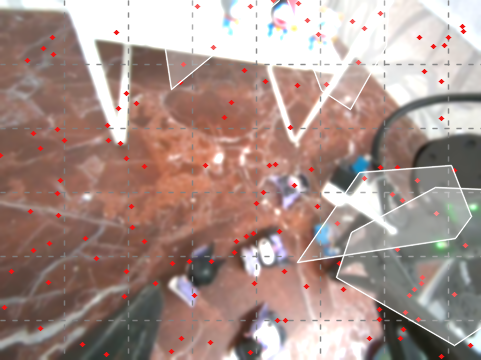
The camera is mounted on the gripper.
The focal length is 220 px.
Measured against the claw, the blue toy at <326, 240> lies right.
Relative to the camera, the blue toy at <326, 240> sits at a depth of 34 cm.
